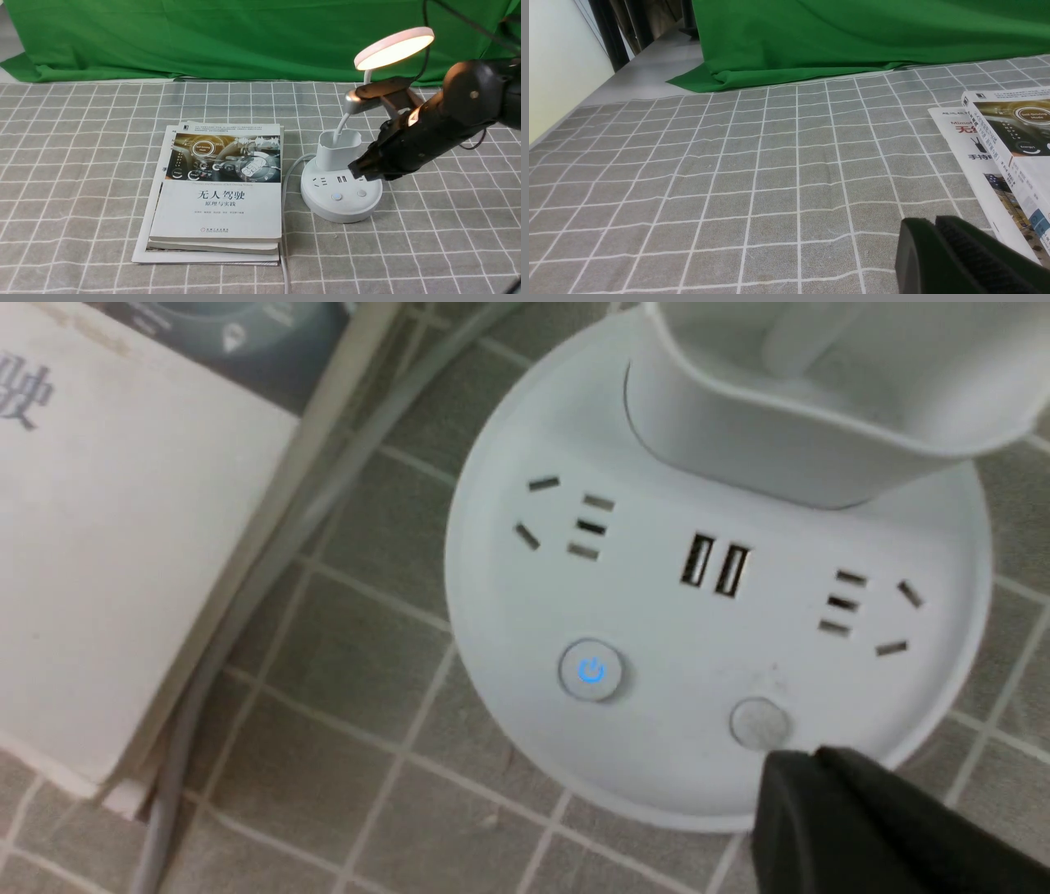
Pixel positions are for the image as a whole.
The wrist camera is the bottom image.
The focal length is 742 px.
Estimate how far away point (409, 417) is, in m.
0.21
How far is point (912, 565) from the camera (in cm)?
17.6
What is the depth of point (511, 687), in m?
0.18
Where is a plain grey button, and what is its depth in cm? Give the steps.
Position in the image: (759, 722)
Edge pixels: (730, 715), (790, 734)
Apparent size = √((790 - 730)² + (734 - 715)²) = 63 px
Actual size ≈ 1.5 cm
Distance from the camera = focal length × actual size / apparent size = 742 × 1.5 / 63 = 17.7 cm
